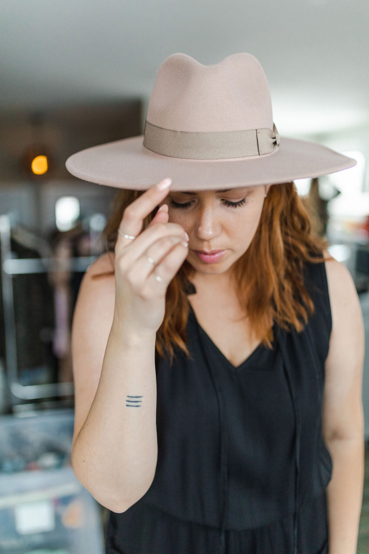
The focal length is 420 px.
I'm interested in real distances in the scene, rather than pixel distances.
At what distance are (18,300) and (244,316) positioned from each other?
200 cm

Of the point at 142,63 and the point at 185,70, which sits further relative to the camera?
the point at 142,63

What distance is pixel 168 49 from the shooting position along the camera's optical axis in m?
1.19

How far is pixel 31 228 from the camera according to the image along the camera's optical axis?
9.64 ft

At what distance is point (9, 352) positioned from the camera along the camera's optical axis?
8.26 feet

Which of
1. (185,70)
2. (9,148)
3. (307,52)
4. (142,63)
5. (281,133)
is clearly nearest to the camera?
(185,70)

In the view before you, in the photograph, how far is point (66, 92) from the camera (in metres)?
1.78

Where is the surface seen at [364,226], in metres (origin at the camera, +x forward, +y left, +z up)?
(4.57, -1.98, 0.56)

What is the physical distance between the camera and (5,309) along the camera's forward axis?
7.98ft

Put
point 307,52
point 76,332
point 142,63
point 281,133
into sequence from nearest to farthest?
point 76,332, point 307,52, point 142,63, point 281,133

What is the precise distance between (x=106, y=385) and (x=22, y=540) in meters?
1.37

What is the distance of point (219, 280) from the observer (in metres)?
0.84

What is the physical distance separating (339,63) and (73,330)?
40.3 inches

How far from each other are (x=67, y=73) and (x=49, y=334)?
5.06ft

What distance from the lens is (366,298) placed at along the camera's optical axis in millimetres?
1887

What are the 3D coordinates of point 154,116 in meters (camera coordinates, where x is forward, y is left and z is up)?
(0.59, 0.04, 0.23)

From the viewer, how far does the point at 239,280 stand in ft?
2.77

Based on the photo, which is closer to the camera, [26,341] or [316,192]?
[316,192]

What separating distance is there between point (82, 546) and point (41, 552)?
0.15 metres

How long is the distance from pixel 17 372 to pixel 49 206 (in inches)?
43.1

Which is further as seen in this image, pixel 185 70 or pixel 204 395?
pixel 204 395

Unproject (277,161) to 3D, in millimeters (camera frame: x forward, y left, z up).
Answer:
(560, -125, 156)

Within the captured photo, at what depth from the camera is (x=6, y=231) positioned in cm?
240
